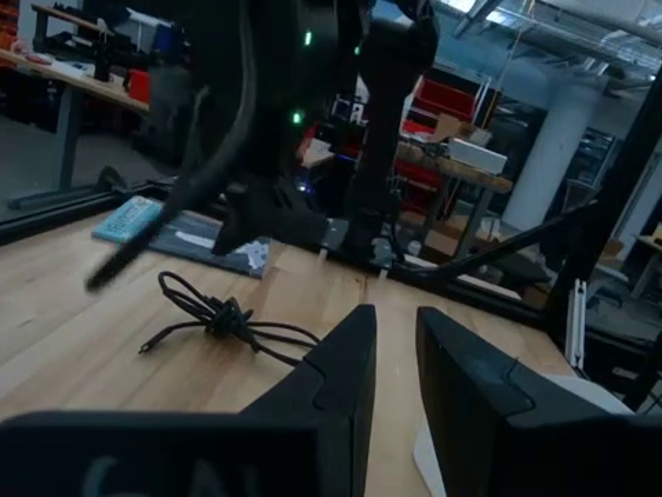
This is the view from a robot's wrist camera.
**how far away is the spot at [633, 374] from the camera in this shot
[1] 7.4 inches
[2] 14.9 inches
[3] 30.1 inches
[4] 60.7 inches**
3

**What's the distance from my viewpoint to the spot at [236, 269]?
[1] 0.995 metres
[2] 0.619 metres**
2

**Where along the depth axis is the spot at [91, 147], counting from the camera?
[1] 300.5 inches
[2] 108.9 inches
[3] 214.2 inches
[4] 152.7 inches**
4

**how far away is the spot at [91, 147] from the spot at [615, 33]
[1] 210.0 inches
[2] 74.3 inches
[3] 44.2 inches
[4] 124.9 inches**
1

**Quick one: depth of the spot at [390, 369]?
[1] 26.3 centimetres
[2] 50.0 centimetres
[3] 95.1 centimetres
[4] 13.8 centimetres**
2

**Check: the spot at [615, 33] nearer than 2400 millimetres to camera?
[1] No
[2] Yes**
1

